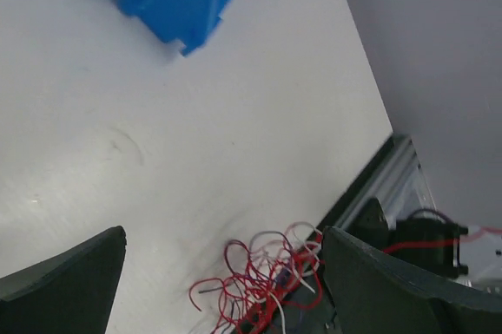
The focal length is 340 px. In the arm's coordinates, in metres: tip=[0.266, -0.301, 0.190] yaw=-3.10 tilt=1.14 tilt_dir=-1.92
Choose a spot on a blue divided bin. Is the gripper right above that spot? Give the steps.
Blue divided bin: at (181, 11)
Spot straight below the gripper: (89, 234)
Gap right in the image ≈ 0.049 m
Gap up in the image ≈ 0.192 m
Image right, in the arm's axes = (cos(yaw), sin(yaw)) = (cos(-3.10), sin(-3.10)) = (-0.999, -0.042)
Image up, in the arm's axes = (-sin(yaw), cos(yaw)) = (0.042, -0.999)
Move = gap right × image right + gap up × image up = 0.049 × (-0.999, -0.042) + 0.192 × (0.042, -0.999) = (-0.041, -0.194) m
Goal = tip + move = (0.266, -0.301) + (-0.041, -0.194) = (0.225, -0.495) m
Length of the move = √((-0.041)² + (-0.194)²) = 0.198 m
Lined up (within 0.02 m)? 0.198 ≥ 0.02, so no
